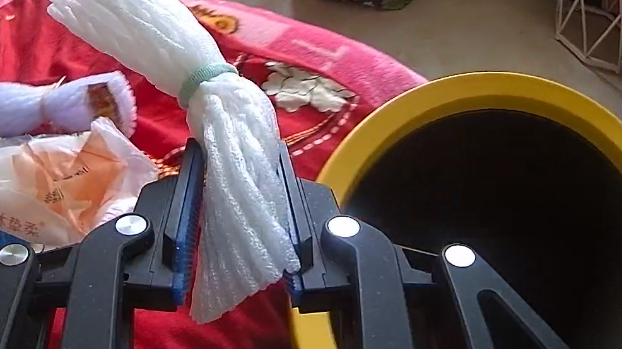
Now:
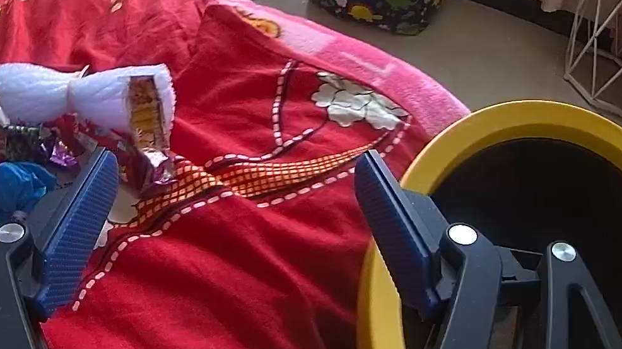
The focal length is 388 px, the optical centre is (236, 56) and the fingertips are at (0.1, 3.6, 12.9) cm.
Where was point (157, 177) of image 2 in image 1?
[116, 173]
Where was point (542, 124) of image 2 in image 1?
[491, 95]
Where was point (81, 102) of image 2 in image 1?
[54, 111]
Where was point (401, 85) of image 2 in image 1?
[352, 67]
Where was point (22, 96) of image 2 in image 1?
[2, 112]
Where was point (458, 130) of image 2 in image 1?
[389, 111]
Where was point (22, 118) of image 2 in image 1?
[4, 131]
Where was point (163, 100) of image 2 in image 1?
[119, 103]
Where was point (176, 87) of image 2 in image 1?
[135, 89]
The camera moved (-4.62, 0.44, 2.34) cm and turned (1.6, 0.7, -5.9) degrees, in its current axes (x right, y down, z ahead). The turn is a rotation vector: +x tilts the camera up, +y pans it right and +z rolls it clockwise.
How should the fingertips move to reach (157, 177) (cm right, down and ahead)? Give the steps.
Same point in image 1: (116, 173)
Lens distortion: too large to triangulate
Depth by eye ≈ 23.8 cm
Right of the camera ≈ -5.1 cm
Down from the camera ≈ 7.8 cm
Offset = (right, down, depth) - fingertips = (-5.1, 7.8, 23.8) - (0.1, 3.6, 12.9) = (-5.2, 4.2, 10.9) cm
Is that point where the fingertips would close? no
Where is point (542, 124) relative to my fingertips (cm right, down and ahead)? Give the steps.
Same point in image 1: (491, 95)
Lens distortion: too large to triangulate
Depth by eye ≈ 20.9 cm
Right of the camera ≈ 21.9 cm
Down from the camera ≈ 4.8 cm
Offset = (right, down, depth) - fingertips = (21.9, 4.8, 20.9) - (0.1, 3.6, 12.9) = (21.8, 1.2, 8.0) cm
Is that point where the fingertips would close? no
